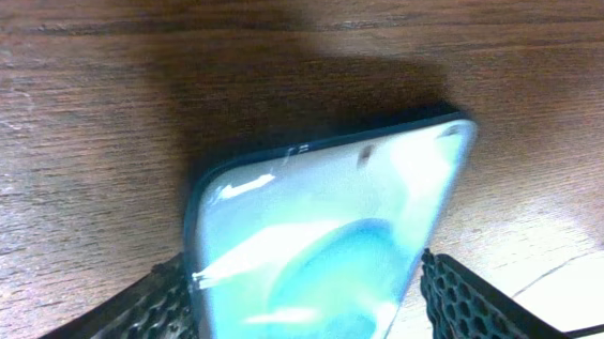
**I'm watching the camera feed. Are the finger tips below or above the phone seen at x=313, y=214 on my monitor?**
Below.

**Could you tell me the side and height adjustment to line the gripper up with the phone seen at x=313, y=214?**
Left: 0.001 meters and up: 0.017 meters.

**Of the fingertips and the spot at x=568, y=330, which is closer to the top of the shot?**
The fingertips.

